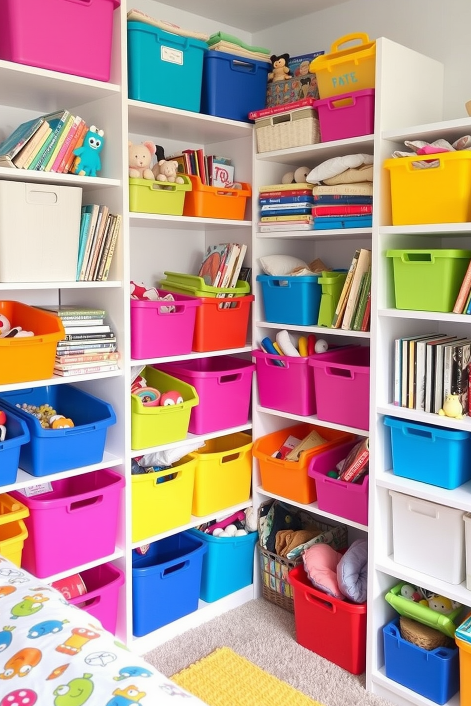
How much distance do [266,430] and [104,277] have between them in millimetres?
986

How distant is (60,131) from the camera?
6.75 ft

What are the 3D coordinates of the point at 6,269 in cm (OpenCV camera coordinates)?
(-68, -25, 198)

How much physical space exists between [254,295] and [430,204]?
86 centimetres

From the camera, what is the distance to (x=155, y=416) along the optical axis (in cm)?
237

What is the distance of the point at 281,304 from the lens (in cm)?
255

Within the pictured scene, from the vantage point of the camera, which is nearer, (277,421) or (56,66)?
(56,66)

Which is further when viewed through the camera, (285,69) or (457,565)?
(285,69)

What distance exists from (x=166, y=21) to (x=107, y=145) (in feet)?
2.36

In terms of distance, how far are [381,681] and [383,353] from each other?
43.2 inches

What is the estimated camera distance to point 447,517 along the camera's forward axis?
2.09 metres

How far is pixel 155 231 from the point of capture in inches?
108

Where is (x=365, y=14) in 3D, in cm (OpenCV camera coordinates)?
(49, -129, 256)

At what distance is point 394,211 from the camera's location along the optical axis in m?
2.12

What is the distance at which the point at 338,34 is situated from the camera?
2.64 metres

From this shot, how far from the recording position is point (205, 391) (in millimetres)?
2547

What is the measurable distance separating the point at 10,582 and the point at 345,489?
125cm

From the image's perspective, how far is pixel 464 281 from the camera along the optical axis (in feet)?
6.49

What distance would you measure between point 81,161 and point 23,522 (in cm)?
115

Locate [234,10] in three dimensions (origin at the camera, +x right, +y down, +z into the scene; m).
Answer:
(0.00, -1.37, 2.69)

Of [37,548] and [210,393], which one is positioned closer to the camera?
[37,548]
